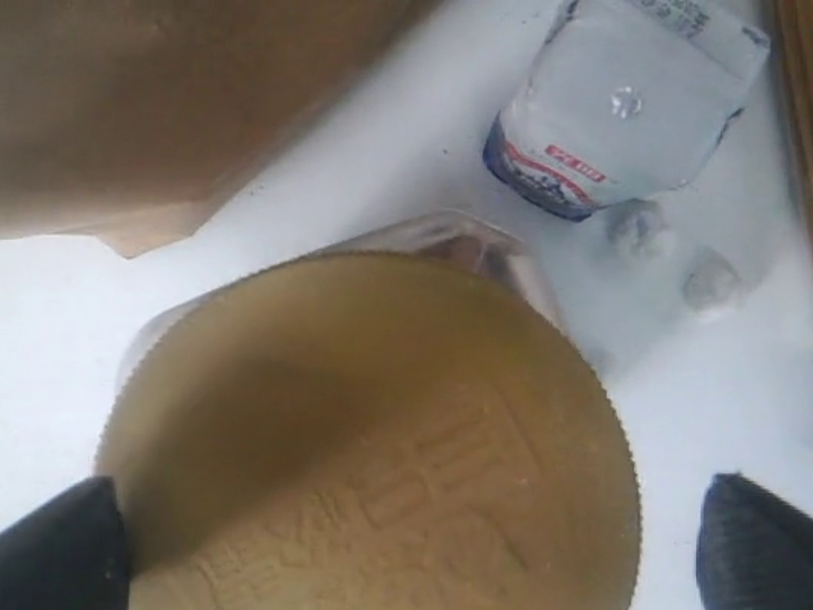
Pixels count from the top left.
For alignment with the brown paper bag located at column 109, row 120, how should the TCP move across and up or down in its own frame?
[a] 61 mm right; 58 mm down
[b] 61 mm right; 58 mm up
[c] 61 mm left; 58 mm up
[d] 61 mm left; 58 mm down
c
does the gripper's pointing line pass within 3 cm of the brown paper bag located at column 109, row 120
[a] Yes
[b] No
b
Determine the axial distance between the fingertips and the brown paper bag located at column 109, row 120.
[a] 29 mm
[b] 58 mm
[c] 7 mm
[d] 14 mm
b
